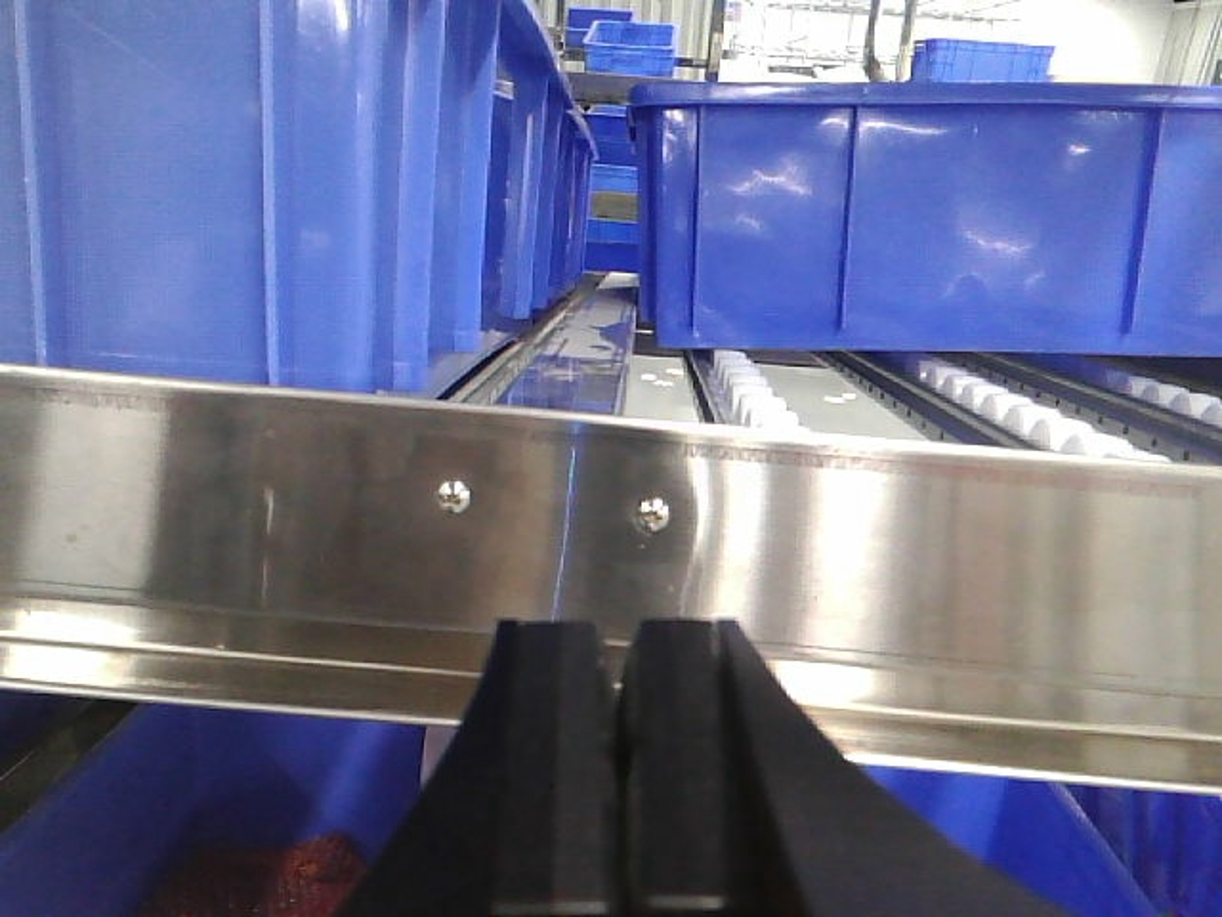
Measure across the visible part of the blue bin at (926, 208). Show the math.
Real span ≈ 16.8 cm
Opposite edges: (926, 349), (927, 85)
Apparent span = √((927 - 926)² + (349 - 85)²) = 264 px
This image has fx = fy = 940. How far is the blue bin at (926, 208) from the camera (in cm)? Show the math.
Depth = focal length × real span / apparent span = 940 × 16.8 / 264 = 59.8 cm
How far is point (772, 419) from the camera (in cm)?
41.7
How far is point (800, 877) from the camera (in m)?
0.064
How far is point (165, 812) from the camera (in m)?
0.803
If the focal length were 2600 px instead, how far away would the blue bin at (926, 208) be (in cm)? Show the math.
Depth = focal length × real span / apparent span = 2600 × 16.8 / 264 = 165.5 cm
